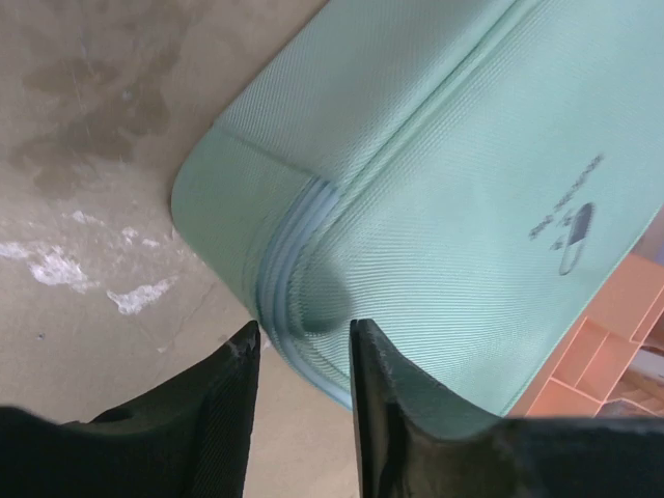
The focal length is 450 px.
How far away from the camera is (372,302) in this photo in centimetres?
15.6

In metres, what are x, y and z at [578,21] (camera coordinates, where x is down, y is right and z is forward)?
(-0.084, 0.091, 0.162)

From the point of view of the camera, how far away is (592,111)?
19.2 cm

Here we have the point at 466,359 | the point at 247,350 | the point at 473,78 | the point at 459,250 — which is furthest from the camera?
the point at 466,359

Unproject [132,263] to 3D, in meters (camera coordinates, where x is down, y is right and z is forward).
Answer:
(0.006, -0.088, 0.196)

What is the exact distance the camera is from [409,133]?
13.6cm

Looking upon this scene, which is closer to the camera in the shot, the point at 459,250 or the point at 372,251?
the point at 372,251

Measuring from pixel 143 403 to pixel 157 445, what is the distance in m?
0.03

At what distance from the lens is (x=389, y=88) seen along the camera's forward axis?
13.7 centimetres

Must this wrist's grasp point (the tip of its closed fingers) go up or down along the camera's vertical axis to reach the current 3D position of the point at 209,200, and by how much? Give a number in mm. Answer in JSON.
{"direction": "up", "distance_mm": 45}

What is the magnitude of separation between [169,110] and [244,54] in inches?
1.54

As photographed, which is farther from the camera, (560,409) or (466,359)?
(560,409)

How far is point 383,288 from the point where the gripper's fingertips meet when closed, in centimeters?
2.8

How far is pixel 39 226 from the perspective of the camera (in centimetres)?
16.8

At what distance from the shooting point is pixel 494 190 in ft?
0.56

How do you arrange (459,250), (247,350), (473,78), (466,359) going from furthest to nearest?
(466,359) > (459,250) > (473,78) > (247,350)

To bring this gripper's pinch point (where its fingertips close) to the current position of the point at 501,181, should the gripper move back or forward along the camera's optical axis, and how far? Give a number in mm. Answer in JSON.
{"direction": "forward", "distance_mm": 24}

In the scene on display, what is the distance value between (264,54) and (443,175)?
9.7 cm

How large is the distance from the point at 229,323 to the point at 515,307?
15.0 centimetres

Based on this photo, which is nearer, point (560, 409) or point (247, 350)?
point (247, 350)

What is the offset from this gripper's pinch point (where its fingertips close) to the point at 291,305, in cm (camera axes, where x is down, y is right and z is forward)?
(-0.9, -0.6, -1.3)

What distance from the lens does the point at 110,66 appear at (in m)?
0.16

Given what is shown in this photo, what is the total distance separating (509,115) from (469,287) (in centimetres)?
7.1

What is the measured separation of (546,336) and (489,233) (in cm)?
12.6

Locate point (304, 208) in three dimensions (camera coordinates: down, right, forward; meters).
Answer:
(-0.012, -0.008, 0.131)

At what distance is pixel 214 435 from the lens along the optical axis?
8.4cm

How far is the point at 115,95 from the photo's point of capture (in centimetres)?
16.5
